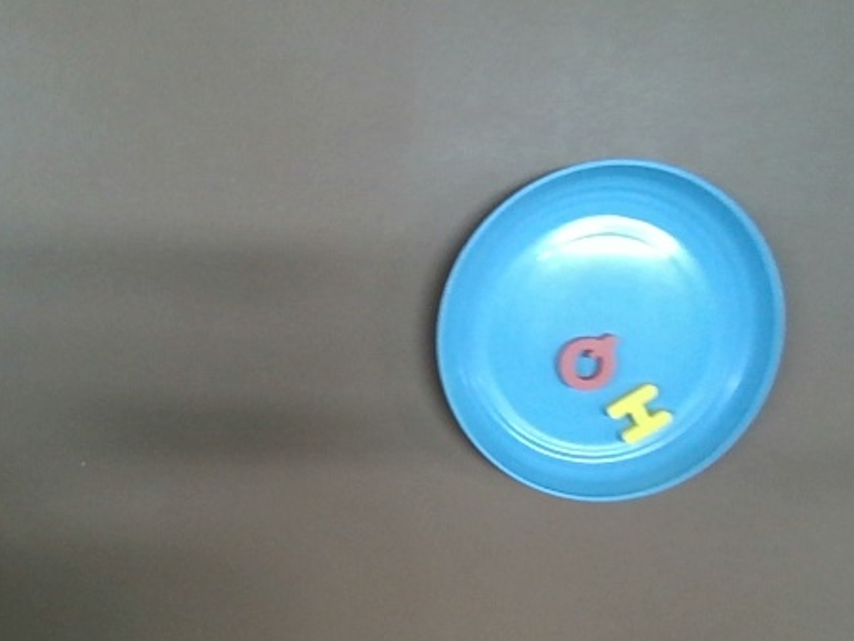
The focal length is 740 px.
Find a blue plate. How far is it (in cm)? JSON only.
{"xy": [613, 309], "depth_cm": 43.3}
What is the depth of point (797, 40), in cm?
39.8
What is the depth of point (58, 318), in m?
0.44
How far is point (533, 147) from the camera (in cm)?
41.2
